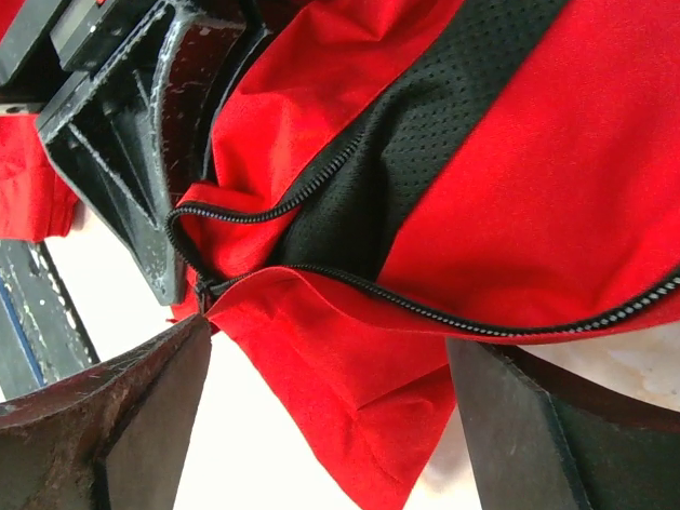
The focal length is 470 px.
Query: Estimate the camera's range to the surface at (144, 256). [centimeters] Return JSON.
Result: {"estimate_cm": 19.5}
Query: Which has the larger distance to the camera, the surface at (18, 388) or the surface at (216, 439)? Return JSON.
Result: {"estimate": "surface at (18, 388)"}
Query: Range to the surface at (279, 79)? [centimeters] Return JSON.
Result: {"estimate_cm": 14.2}
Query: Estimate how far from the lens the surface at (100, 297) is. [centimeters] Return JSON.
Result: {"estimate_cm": 33.4}
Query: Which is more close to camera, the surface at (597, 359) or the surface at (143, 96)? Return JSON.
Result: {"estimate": "surface at (143, 96)"}
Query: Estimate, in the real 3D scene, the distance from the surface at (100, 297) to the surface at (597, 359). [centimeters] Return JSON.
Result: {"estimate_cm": 31.3}
